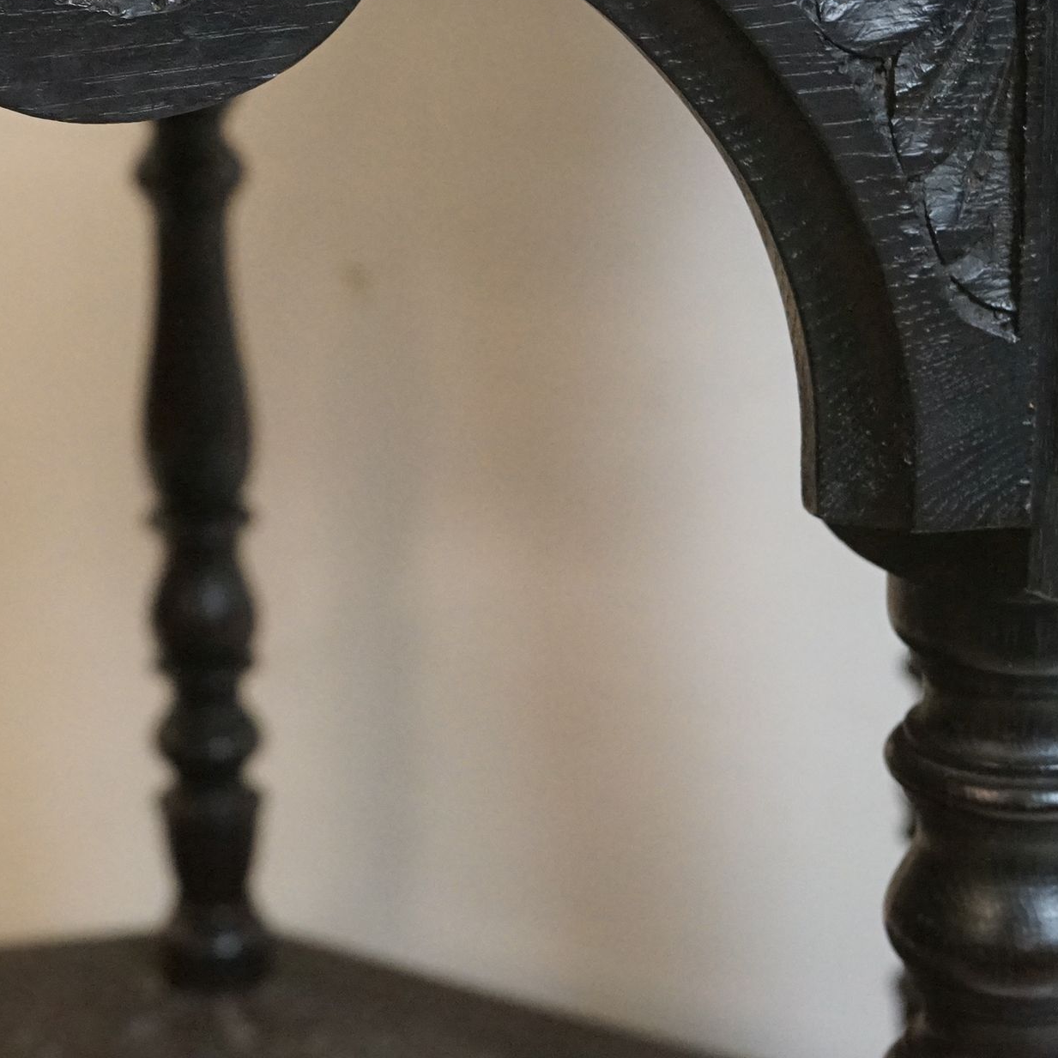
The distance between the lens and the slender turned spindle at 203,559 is 1.29 meters.
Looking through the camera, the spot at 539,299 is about 1.31 meters away.
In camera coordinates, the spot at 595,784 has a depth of 1.35 meters.
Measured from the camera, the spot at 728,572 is 1.29 meters away.
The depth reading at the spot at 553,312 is 1.31 meters.
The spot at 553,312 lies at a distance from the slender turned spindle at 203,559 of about 0.15 meters.
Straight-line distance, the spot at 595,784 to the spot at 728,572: 0.10 meters.
